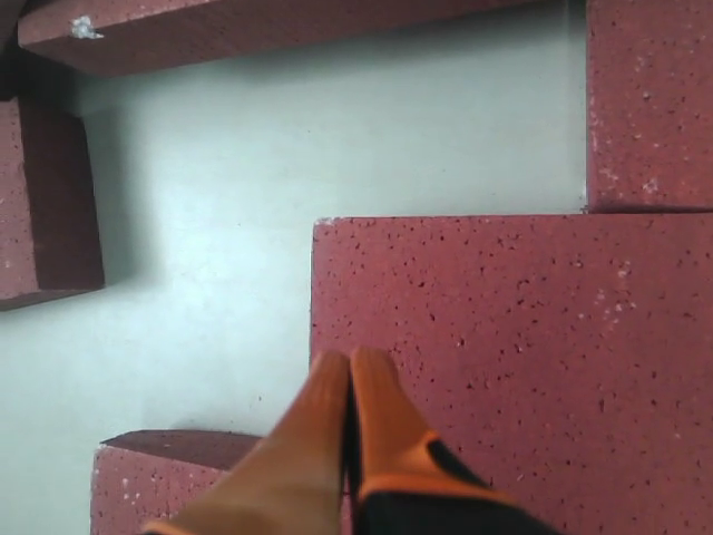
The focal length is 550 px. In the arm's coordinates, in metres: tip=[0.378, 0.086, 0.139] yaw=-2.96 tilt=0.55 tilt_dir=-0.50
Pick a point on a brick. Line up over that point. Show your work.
Brick: at (513, 347)
Where the gripper would land: (464, 320)
Error right in the image: about 0.019 m
Error up in the image: about -0.009 m
Image right, in the arm's axes = (cos(yaw), sin(yaw)) = (cos(-2.96), sin(-2.96)) = (-0.984, -0.181)
Image up, in the arm's axes = (-sin(yaw), cos(yaw)) = (0.181, -0.984)
Move = error right * image right + error up * image up = 0.019 * (-0.984, -0.181) + (-0.009) * (0.181, -0.984) = (-0.020, 0.005) m
Goal = tip + move = (0.378, 0.086) + (-0.020, 0.005) = (0.358, 0.091) m
Distance to move = sqrt((-0.020)^2 + 0.005^2) = 0.021 m
Lined up before the move (within 0.02 m)? 0.021 >= 0.02, so no
